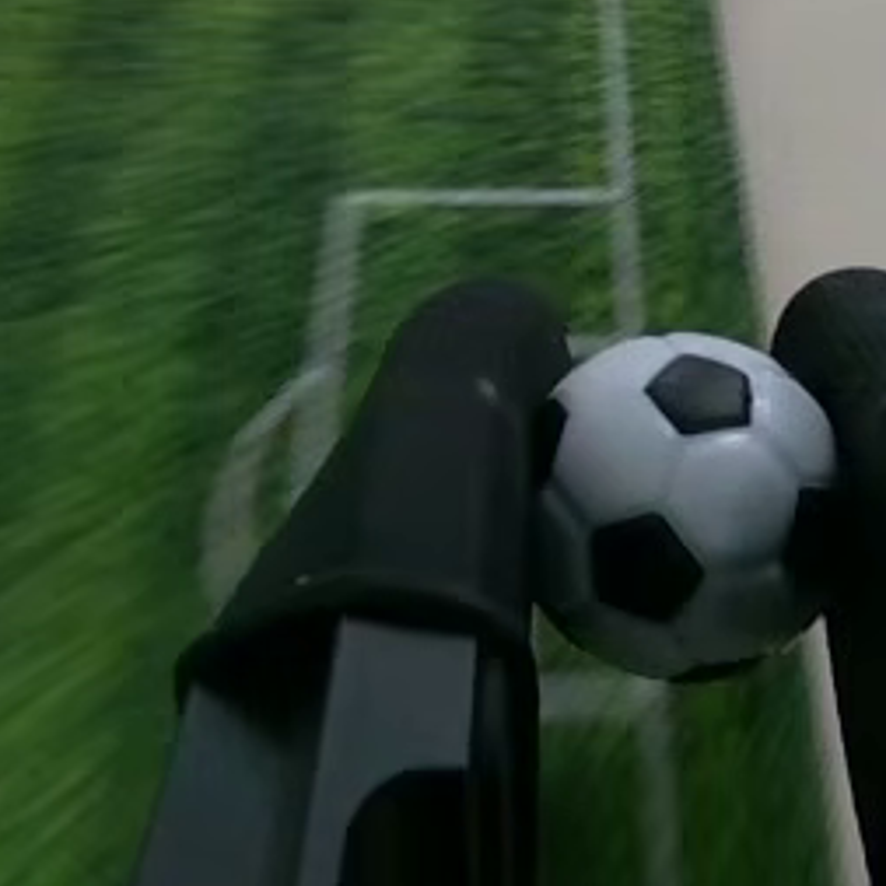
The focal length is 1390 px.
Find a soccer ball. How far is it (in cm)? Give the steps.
Pixel: (677, 499)
Endpoints: (667, 677), (702, 335)
Apparent size = √((702 − 667)² + (677 − 335)²) = 344 px
Actual size ≈ 2.1 cm
Distance = focal length × actual size ÷ apparent size = 1390 × 2.1 ÷ 344 = 8.5 cm
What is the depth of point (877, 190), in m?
0.16
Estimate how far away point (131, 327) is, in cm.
14.6
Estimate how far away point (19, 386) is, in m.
0.14
